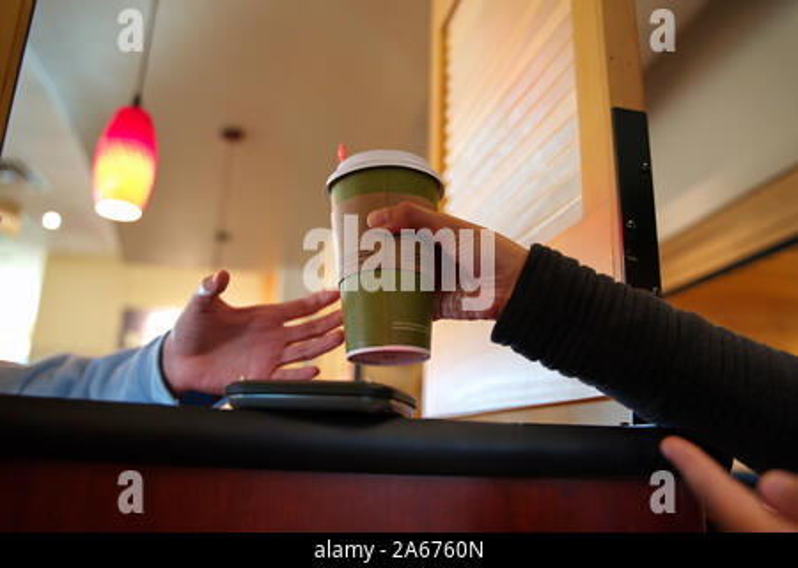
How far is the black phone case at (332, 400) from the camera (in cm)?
47.3
